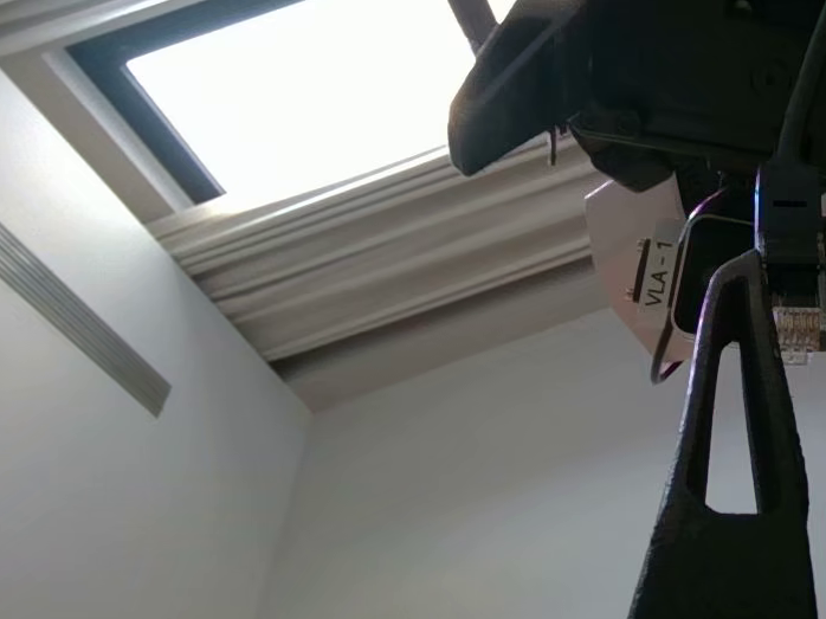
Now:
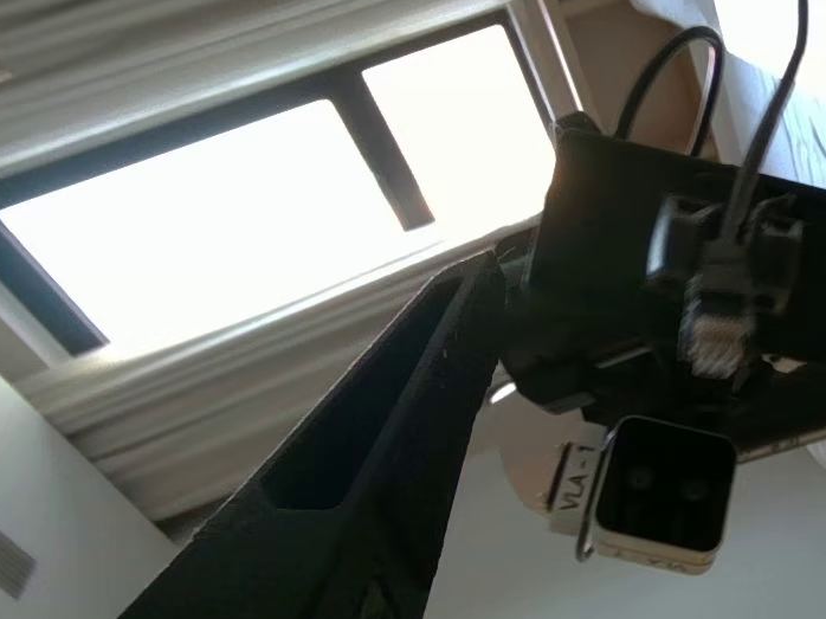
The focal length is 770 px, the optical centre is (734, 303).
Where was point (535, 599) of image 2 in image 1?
[607, 463]
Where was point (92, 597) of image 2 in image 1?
[219, 422]
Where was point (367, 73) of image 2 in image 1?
out of view
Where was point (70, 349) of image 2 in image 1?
[192, 197]
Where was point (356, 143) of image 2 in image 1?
[453, 10]
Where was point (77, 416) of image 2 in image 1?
[201, 259]
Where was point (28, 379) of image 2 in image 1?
[158, 222]
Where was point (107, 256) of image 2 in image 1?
[222, 109]
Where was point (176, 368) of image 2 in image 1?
[286, 221]
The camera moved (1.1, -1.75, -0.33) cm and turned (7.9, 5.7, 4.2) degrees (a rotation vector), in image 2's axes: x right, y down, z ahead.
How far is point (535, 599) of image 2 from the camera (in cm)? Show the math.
Match in image 1: (607, 463)
Lens distortion: small
Without the rotation = (607, 463) rotated by (-7.9, -5.7, -4.2) degrees = (537, 595)
Disparity in y = 595 - 599 = -4 px, too small to triangulate
Depth ≈ 208.0 cm
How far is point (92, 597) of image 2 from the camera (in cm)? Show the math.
Match in image 1: (219, 422)
Lens distortion: small
Without the rotation = (219, 422) rotated by (-7.9, -5.7, -4.2) degrees = (93, 593)
Disparity in y = 593 - 597 = -4 px, too small to triangulate
Depth ≈ 202.2 cm
